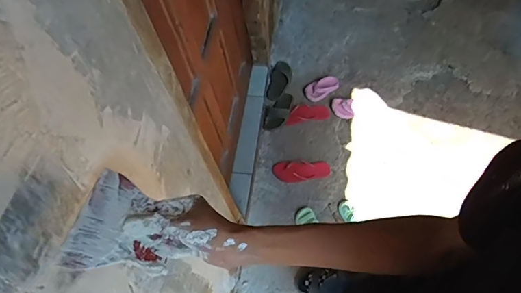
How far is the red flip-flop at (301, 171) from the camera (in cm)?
169.0
